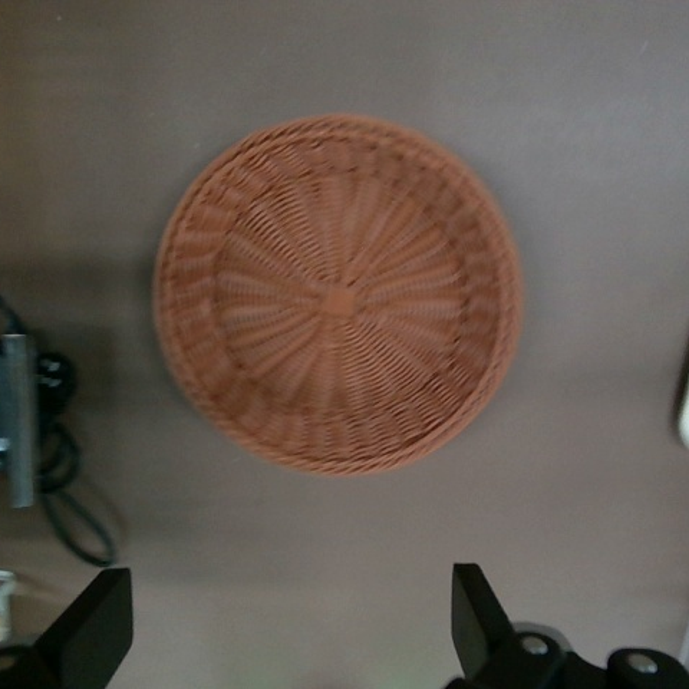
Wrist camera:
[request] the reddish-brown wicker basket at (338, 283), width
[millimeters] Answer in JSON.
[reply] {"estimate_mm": 296}
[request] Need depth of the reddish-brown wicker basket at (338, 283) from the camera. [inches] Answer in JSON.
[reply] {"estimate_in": 19.1}
